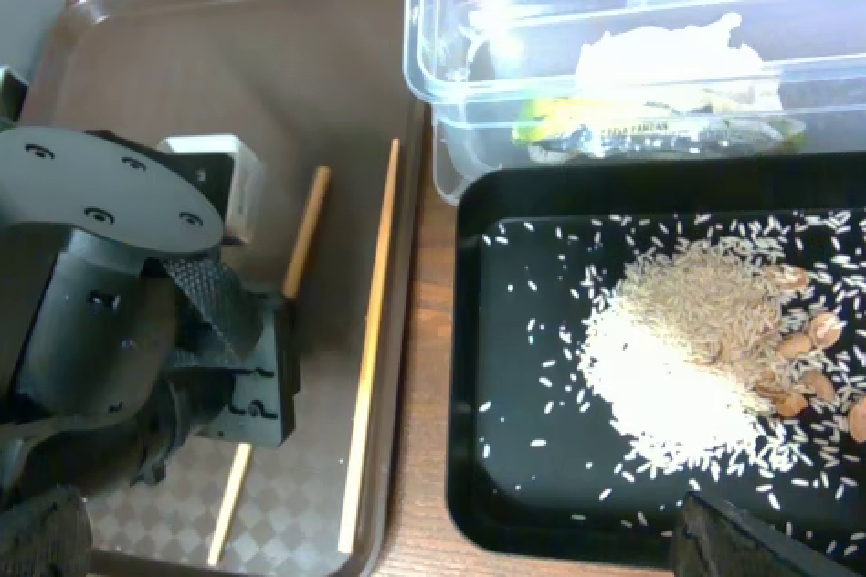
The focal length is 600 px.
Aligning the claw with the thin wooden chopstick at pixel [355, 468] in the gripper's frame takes 11 mm to the left and 129 mm down.
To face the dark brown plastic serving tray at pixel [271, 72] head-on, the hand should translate 72 mm to the left and 62 mm up.
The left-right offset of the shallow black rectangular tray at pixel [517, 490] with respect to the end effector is 72 mm to the right.
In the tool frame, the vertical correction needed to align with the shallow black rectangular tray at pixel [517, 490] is 128 mm down.
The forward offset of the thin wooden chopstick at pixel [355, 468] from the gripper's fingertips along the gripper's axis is 184 mm.
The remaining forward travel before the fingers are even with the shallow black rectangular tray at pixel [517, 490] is 166 mm.
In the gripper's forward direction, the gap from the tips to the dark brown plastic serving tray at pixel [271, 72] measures 365 mm.
